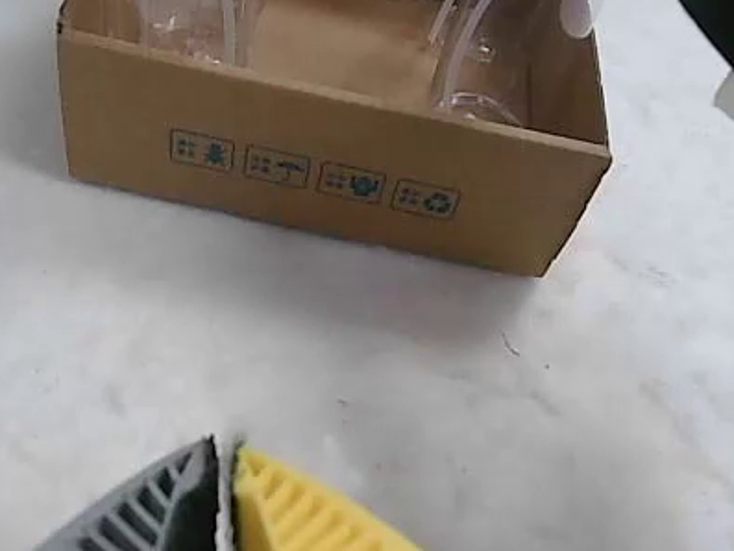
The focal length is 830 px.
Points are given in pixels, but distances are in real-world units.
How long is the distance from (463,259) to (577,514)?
98mm

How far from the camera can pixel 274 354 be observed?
252mm

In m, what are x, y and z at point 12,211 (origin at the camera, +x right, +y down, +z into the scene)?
(-0.119, -0.022, 0.272)

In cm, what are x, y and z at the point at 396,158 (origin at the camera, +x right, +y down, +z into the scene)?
(0.9, -3.8, 27.3)

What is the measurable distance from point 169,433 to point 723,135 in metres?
0.258

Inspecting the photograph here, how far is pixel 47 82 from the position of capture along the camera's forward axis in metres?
0.320

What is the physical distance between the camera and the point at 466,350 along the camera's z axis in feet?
0.865

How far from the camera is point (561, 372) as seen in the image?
0.264m

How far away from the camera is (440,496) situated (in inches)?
9.10

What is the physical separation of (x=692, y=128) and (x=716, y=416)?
0.468 ft

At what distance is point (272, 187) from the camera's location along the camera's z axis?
0.284 metres

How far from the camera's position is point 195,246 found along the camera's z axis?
27.6 centimetres

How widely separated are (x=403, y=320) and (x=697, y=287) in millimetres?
104

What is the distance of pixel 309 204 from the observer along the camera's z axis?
28.8 cm

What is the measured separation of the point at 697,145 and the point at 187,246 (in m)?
0.210

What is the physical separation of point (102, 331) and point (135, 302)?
0.015 metres

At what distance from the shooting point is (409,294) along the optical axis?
276 millimetres

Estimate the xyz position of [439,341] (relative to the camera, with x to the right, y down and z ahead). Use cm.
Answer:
(2.2, 2.1, 26.5)
